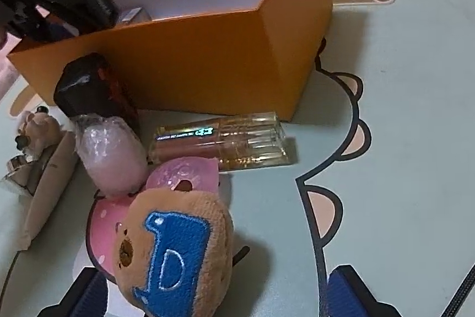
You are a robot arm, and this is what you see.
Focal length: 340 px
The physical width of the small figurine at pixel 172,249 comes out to 0.046m.
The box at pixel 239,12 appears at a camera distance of 0.132m.
